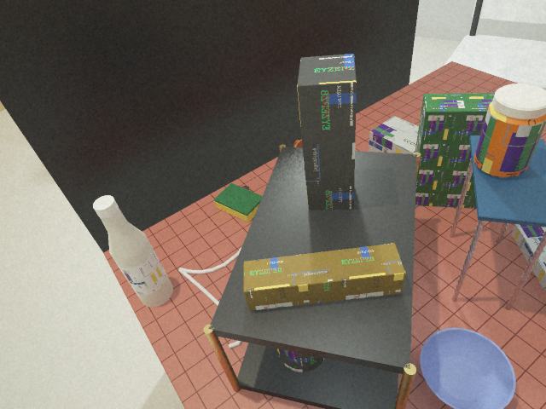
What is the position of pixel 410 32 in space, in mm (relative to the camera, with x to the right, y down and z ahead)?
(433, -540, 1250)

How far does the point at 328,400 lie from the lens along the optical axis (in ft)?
1.781

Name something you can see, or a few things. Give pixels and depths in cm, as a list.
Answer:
- box (323, 277): 44.4 cm
- sponge (238, 202): 83.1 cm
- bottle (134, 255): 61.0 cm
- bowl (467, 370): 55.9 cm

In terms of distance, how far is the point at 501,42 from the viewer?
1.875 meters

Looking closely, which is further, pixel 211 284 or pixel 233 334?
pixel 211 284

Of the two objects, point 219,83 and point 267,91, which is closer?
point 219,83

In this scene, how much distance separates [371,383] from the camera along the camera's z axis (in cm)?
55.2

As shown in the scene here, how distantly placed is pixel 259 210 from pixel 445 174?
14.49 inches

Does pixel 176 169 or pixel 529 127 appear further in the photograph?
pixel 176 169

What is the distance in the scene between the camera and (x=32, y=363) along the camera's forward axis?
1.503 meters

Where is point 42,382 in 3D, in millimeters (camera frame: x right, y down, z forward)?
(-838, 646, 1445)

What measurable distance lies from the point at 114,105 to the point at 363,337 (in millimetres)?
677

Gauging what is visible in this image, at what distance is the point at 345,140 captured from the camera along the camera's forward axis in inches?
19.10

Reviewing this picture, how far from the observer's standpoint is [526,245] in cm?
67.0

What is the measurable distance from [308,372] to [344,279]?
210mm

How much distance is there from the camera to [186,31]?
0.831 meters

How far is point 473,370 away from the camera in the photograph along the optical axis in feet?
1.829

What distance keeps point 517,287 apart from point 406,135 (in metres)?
0.370
